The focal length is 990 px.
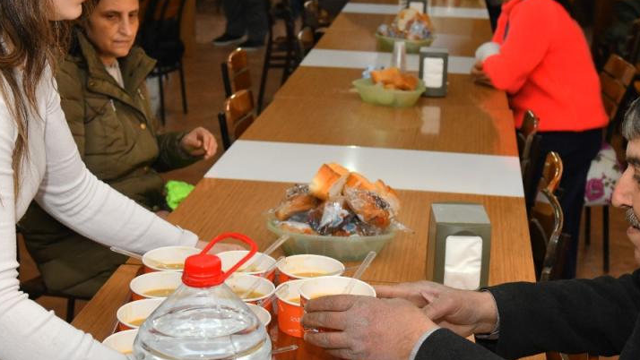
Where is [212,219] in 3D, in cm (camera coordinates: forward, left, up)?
(228, 24, -9)

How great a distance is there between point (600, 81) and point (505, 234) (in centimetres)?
245

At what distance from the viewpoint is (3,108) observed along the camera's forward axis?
1.40 m

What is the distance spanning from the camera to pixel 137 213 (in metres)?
1.93

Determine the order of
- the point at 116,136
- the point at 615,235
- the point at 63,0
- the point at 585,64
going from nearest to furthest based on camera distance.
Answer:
the point at 63,0
the point at 116,136
the point at 585,64
the point at 615,235

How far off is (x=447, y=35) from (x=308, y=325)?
3783 mm

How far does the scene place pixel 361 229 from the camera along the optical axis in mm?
2007

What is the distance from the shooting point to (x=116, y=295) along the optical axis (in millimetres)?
1872

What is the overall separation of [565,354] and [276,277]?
1.69ft

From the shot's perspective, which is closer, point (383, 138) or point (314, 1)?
point (383, 138)

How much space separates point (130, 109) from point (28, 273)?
4.21 feet

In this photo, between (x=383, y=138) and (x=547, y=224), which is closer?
(x=547, y=224)

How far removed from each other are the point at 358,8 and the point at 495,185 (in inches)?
139

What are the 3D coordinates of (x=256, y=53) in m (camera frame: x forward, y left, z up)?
(8.49, 0.54, 1.09)

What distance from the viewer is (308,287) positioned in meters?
1.59

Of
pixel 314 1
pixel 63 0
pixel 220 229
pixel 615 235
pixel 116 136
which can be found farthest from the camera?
pixel 314 1

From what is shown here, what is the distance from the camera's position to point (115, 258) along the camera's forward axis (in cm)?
274

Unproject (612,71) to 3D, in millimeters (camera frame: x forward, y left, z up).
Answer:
(4252, -1277, 475)

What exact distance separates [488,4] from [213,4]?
4.76m

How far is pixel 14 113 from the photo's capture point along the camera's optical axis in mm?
1420

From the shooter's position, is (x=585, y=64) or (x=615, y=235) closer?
(x=585, y=64)

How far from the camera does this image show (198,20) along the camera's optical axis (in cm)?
1007

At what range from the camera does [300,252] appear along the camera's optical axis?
80.4 inches
